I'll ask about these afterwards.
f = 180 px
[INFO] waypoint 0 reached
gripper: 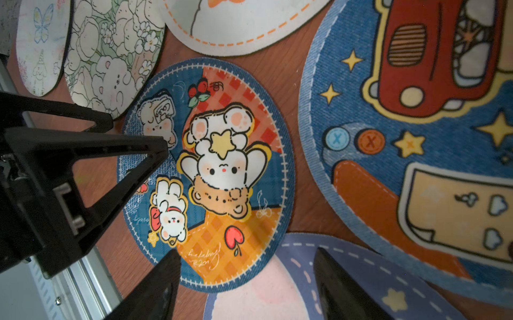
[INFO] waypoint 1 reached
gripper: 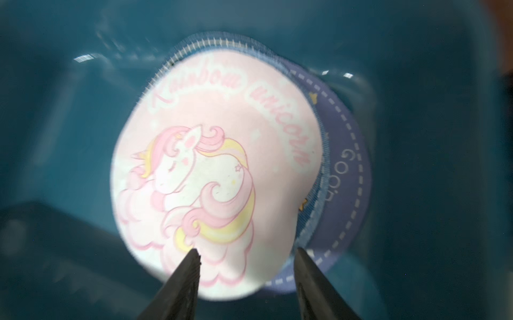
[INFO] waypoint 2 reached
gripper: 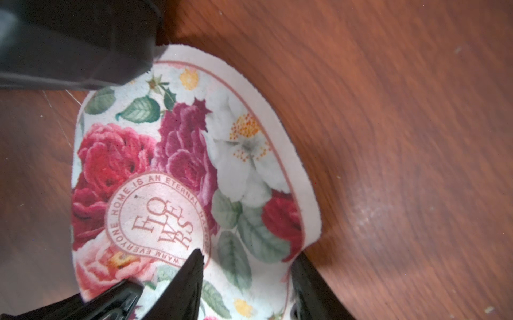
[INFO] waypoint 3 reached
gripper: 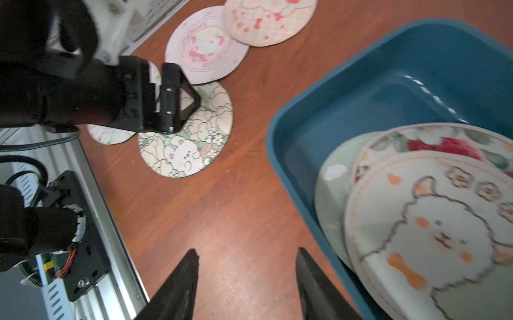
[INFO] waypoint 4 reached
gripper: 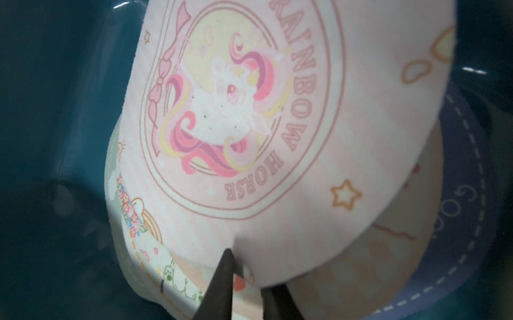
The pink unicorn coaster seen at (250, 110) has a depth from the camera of 3 inches.
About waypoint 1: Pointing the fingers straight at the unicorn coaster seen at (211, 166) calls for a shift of 1 inch left and 1 inch up.
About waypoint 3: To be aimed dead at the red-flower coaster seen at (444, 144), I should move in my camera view up.
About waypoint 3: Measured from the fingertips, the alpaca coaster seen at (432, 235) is 8 inches away.
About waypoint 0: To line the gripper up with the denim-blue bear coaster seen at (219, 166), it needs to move 1 inch left.
